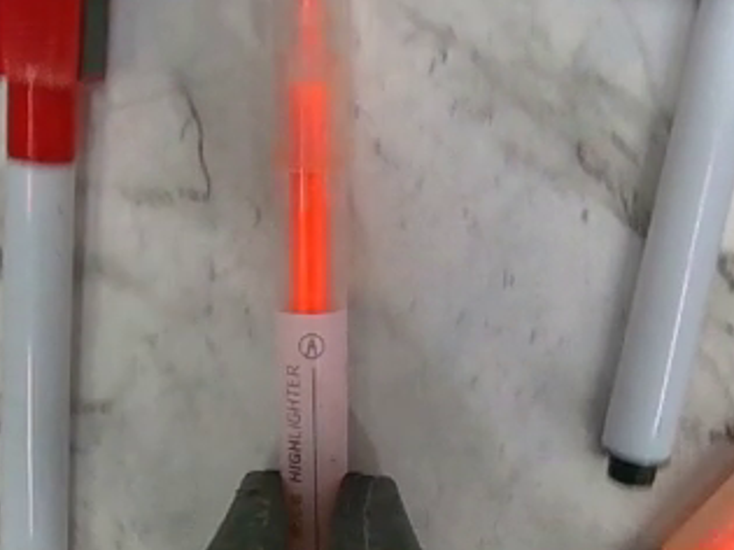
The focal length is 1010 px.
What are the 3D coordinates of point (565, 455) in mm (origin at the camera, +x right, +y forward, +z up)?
(29, 148, -27)

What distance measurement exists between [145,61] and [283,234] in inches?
1.15

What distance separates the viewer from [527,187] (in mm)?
139

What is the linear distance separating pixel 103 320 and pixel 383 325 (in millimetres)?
40

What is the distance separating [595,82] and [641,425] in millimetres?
46

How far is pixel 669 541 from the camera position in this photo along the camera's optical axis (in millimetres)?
146

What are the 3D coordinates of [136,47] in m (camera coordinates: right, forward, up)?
(-0.031, 0.138, 0.030)

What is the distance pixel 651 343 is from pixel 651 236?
0.047 feet

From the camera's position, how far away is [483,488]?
150mm

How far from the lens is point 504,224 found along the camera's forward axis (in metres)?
0.141

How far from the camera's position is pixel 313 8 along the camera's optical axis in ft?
0.444

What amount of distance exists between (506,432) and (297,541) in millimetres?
47

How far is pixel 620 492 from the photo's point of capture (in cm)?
14.9

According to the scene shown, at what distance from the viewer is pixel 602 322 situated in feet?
0.469

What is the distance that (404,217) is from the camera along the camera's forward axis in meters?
0.141

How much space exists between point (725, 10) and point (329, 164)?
0.175ft

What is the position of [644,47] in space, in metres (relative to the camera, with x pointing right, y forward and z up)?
(0.036, 0.134, 0.029)

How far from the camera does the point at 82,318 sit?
14.7cm
